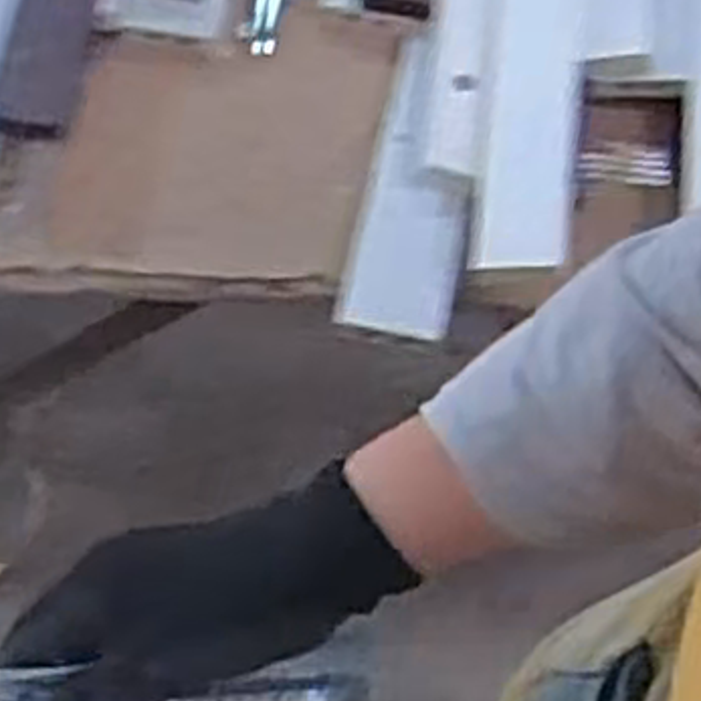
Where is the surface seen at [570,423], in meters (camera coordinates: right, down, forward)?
(0.070, 0.023, 0.491)

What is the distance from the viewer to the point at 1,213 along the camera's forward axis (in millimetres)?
923

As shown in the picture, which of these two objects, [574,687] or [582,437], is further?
[574,687]

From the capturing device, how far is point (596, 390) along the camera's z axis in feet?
1.60

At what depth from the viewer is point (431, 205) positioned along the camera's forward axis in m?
0.92

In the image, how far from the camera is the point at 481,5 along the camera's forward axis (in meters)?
0.97

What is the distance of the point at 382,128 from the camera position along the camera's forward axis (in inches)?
37.53

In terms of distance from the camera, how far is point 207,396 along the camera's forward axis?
1.46 m

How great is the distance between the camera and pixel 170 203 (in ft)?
3.10

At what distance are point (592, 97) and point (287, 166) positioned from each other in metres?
0.19

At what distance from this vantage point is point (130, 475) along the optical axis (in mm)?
1480

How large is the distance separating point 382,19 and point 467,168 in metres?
0.14

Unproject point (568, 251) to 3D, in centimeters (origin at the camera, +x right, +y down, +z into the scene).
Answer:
(12.7, -5.7, 90.7)

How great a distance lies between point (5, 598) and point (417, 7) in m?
0.73

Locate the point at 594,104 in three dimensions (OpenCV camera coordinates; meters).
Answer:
(0.148, -0.149, 0.948)

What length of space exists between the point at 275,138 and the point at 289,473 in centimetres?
57.5

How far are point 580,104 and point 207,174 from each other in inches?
9.14

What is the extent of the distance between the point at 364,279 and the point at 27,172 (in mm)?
215

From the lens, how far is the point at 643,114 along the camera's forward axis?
95.5 centimetres
